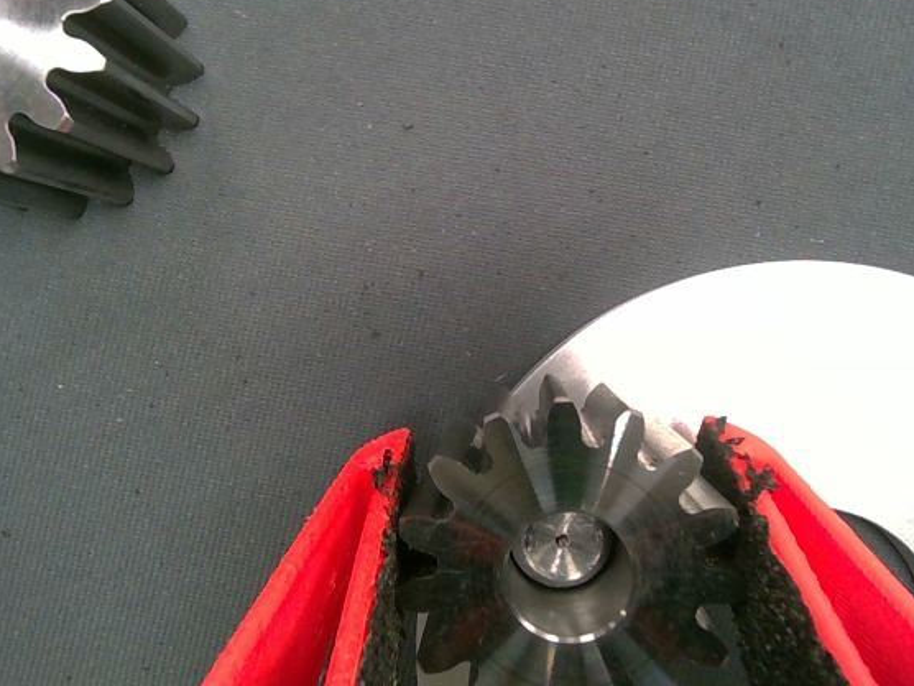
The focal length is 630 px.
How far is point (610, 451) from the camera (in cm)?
7.7
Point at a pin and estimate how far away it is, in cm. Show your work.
Position in the image: (558, 551)
Endpoints: (538, 585), (586, 513)
Size in the image = sqrt((586 - 538)**2 + (585 - 513)**2) = 87 px
Physical size ~ 1.0 cm
Distance = focal length * physical size / size in the image = 630 * 1.0 / 87 = 7.2 cm
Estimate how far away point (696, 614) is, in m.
0.074
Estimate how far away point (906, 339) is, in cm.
11.0
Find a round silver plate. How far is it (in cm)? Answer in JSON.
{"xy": [789, 374], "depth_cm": 11.0}
